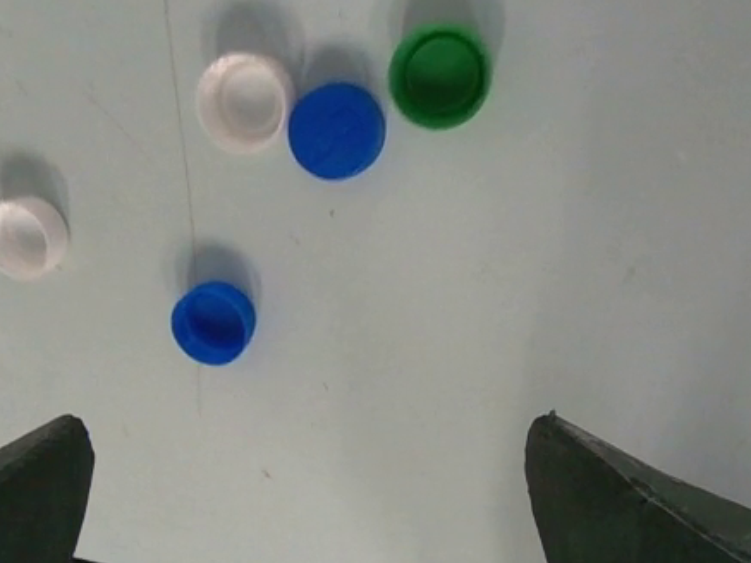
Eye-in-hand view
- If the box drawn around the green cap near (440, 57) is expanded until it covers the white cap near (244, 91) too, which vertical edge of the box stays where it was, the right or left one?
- right
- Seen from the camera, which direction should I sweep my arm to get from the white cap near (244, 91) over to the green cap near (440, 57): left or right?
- right
